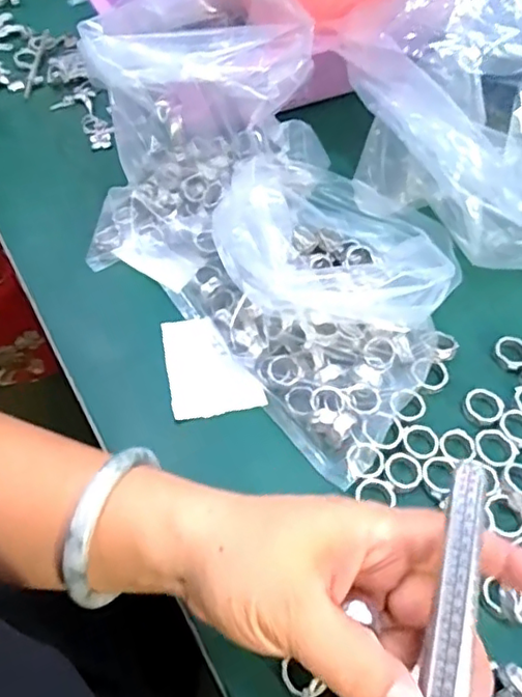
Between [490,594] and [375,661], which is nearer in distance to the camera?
[375,661]

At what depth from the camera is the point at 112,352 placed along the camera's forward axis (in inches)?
15.16

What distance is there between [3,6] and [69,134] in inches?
8.69

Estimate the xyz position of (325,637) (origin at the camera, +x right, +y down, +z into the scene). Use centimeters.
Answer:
(2.2, 9.6, 21.8)

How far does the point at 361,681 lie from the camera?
0.213 meters

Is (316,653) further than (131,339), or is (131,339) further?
(131,339)

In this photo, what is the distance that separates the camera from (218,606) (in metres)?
0.231

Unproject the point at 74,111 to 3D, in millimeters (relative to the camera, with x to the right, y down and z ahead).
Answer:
(-164, -208, 523)

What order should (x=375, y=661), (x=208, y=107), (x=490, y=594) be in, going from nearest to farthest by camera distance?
(x=375, y=661) → (x=490, y=594) → (x=208, y=107)

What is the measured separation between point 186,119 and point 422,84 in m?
0.168

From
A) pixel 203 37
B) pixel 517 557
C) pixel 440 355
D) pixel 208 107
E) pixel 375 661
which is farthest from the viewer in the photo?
pixel 208 107

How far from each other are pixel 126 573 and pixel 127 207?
0.269m

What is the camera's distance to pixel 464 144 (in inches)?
15.70

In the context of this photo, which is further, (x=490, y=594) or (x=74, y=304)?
(x=74, y=304)

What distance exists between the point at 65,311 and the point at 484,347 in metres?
0.280

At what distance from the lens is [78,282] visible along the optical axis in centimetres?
42.3

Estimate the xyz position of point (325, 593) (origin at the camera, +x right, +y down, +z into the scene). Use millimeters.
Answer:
(23, 86, 228)

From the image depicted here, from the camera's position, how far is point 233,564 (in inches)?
9.18

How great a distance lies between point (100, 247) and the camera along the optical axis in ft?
1.412

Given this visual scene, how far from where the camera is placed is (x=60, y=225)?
0.452m

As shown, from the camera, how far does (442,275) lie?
13.60 inches

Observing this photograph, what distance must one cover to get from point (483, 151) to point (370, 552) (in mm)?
279

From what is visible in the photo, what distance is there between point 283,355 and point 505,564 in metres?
0.173
